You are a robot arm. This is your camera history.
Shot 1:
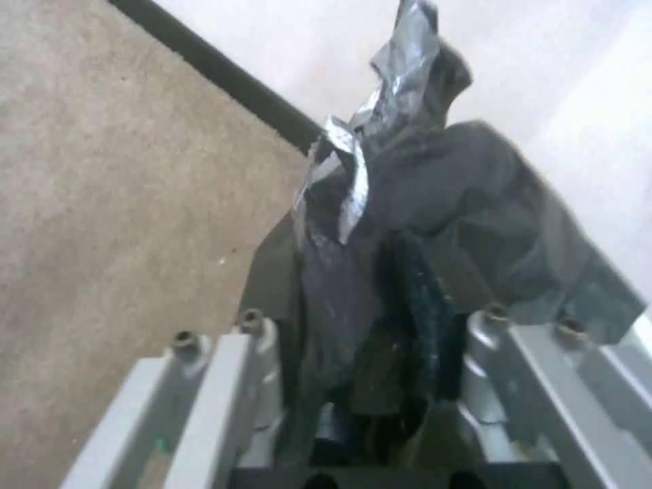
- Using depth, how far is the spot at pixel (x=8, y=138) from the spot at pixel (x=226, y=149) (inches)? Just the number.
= 12.1
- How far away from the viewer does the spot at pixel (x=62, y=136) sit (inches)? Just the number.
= 19.7
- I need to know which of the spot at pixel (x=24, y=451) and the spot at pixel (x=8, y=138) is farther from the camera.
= spot at pixel (x=8, y=138)
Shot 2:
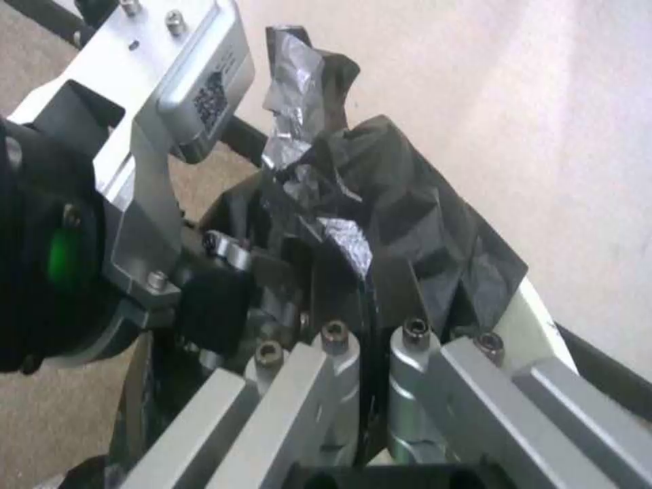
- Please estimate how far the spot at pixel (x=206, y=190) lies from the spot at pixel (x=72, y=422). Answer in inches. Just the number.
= 12.1
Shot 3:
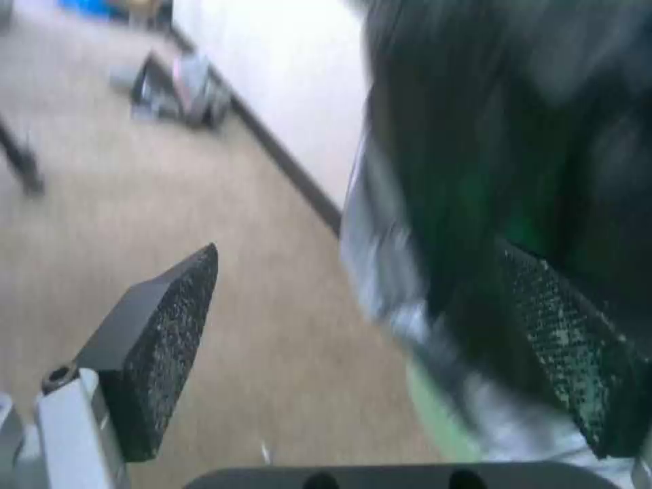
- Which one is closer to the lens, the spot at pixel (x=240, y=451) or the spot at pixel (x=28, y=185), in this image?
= spot at pixel (x=240, y=451)
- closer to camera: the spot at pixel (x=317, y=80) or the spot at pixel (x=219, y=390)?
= spot at pixel (x=219, y=390)
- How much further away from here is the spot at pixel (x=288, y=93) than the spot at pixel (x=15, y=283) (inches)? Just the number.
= 20.6
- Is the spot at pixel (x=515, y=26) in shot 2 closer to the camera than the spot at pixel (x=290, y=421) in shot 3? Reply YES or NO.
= YES
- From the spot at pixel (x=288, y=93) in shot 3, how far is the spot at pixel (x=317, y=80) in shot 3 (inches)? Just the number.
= 5.8
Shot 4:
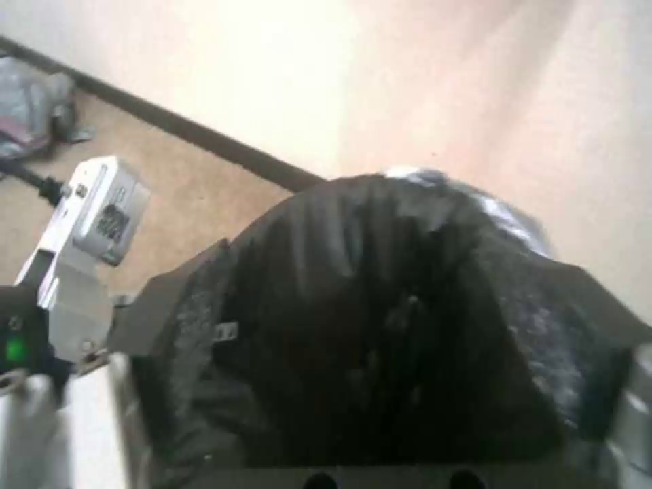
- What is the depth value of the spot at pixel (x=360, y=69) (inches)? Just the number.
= 19.7
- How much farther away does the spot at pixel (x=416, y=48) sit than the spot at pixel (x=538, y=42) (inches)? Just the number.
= 2.9
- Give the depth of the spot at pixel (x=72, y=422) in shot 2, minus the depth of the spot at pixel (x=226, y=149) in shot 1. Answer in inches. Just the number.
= -7.7
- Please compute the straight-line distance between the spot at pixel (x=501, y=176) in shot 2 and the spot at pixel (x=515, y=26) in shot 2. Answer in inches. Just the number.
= 5.8
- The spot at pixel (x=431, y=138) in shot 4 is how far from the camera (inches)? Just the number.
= 19.7
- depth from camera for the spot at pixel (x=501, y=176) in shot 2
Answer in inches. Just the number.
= 17.7
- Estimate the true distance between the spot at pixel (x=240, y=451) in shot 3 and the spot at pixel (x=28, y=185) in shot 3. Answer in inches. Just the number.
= 22.6
